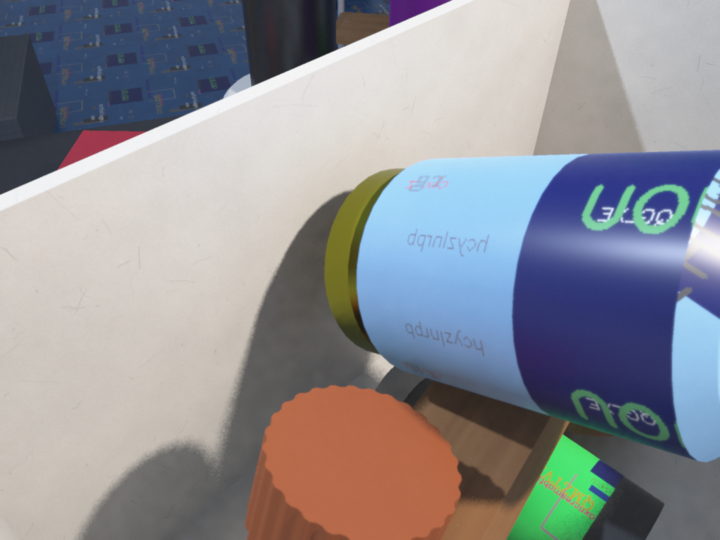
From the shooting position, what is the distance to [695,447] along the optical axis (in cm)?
12.8

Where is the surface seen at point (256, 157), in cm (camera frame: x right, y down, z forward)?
(-3.0, -3.3, 18.0)

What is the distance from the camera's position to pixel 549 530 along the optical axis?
0.674 ft

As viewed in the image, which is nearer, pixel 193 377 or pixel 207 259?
pixel 207 259

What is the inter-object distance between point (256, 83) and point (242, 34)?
89.19 inches

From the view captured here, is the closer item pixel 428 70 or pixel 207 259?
pixel 207 259

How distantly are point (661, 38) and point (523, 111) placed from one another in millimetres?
66

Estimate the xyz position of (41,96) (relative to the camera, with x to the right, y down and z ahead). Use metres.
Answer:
(-0.948, -0.515, 1.831)

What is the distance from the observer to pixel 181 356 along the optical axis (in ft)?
0.648

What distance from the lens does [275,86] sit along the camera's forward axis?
17.3cm

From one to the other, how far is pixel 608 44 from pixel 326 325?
181 millimetres

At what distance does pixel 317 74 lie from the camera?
18.2 cm

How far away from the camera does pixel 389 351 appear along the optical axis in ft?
0.600

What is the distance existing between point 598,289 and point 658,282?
0.012m

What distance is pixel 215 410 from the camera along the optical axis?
0.743 ft

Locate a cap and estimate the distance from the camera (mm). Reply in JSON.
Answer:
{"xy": [351, 471], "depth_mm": 142}

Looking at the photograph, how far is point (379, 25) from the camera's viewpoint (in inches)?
69.70

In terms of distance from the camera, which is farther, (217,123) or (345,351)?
(345,351)
